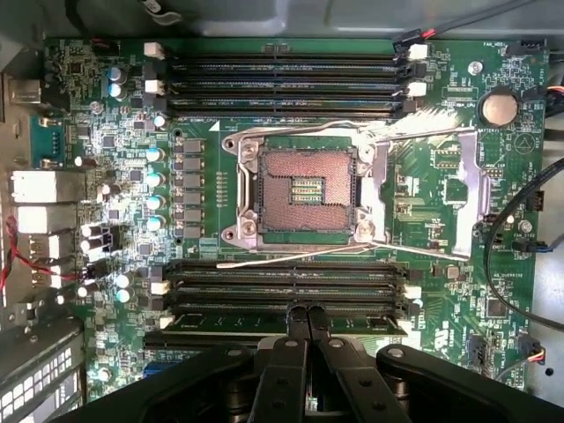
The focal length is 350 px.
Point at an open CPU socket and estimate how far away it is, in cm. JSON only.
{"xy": [304, 189], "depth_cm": 21.1}
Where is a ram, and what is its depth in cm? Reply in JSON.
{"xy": [263, 319], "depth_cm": 21.2}
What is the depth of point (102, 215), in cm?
21.7
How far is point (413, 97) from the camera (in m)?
0.205
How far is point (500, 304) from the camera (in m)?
0.215
